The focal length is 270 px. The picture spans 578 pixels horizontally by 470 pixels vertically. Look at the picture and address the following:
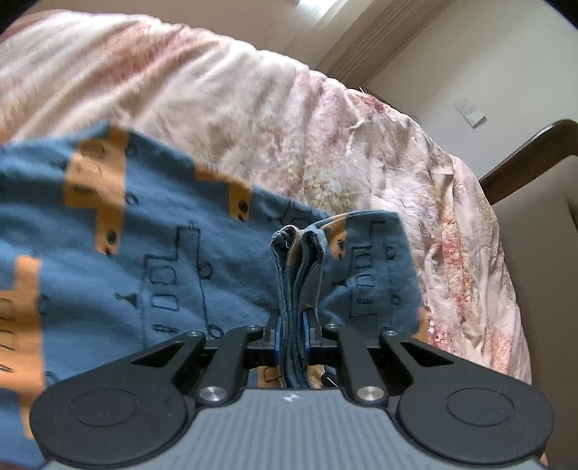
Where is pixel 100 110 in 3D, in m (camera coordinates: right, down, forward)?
(-0.143, -0.104, 0.143)

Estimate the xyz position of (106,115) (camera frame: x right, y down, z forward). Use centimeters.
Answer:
(-13.8, -9.9, 14.5)

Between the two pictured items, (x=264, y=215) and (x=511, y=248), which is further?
(x=511, y=248)

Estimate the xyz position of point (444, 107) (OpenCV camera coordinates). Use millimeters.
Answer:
(729, -681, 1009)

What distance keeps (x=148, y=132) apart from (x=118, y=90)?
56mm

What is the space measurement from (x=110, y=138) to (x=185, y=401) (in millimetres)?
168

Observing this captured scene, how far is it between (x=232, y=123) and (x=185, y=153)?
58mm

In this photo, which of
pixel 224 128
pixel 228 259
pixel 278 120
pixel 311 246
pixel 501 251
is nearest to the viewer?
pixel 311 246

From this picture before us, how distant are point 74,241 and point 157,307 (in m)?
0.06

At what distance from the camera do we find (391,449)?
0.04 metres

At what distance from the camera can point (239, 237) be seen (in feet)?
0.58

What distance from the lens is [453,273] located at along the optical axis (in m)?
0.35

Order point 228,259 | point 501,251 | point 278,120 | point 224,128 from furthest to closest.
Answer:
point 501,251, point 278,120, point 224,128, point 228,259

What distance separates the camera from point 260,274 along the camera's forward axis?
176mm

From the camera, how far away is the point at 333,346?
0.09m

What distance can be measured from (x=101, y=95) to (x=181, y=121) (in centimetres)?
7.6

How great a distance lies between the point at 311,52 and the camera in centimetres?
117.7

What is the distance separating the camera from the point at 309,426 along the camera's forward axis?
0.163ft

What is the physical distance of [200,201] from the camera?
6.68 inches

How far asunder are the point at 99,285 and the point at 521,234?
918 mm

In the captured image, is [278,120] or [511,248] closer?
[278,120]

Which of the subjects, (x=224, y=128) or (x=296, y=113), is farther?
(x=296, y=113)

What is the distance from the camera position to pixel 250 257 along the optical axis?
17.7 cm
